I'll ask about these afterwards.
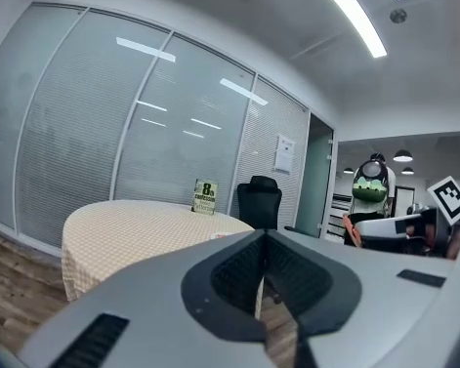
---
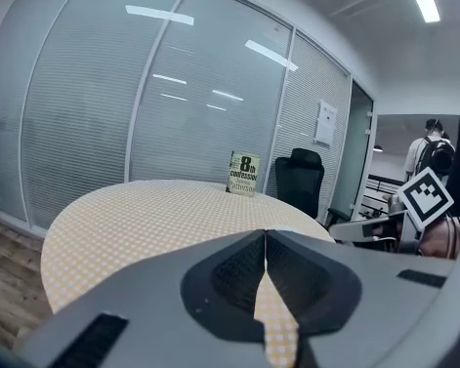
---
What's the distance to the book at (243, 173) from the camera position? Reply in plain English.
Estimated at 0.8 m.
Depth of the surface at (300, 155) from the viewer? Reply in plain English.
Looks like 1.2 m.
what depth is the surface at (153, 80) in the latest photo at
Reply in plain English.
About 0.8 m.
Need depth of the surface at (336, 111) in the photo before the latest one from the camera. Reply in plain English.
It's 2.3 m away.
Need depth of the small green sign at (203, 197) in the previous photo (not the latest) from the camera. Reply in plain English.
Maybe 1.1 m.
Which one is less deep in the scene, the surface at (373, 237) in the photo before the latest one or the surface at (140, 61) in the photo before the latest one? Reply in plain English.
I'd say the surface at (373, 237) in the photo before the latest one.
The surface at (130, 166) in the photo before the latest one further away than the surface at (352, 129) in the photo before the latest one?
No.
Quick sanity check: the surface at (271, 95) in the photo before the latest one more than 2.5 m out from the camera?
No.
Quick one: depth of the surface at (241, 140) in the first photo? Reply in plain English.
The depth is 1.5 m.
